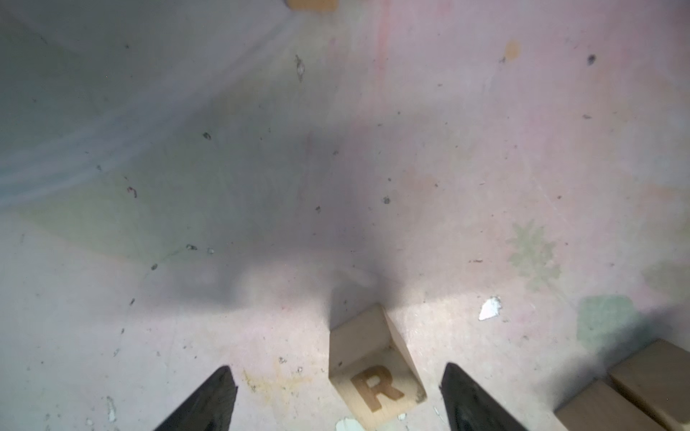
(1) Distance of the pale wooden block at (x=597, y=410) from the lens in inches? A rough figure will do.
Solution: 5 inches
(2) How much should the hand move in the plane at right angles to the fingers to point right at the pale wooden block at (x=597, y=410) in inches? A rough figure will do.
Solution: Right 5 inches / down 2 inches
